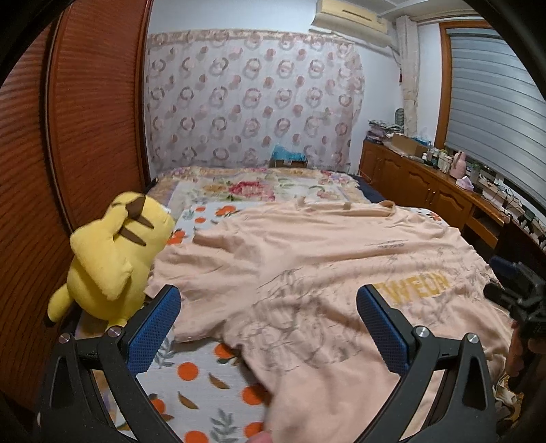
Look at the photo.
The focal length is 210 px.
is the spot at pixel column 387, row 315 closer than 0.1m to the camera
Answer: Yes.
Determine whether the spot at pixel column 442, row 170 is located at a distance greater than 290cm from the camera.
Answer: No.
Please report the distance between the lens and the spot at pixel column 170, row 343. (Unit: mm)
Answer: The depth is 177mm.
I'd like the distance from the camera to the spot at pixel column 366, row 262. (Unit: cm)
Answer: About 28cm from the camera.
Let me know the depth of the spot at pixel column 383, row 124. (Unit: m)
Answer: Roughly 1.70m.
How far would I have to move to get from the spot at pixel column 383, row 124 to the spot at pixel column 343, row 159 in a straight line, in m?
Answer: Straight line: 0.61m.
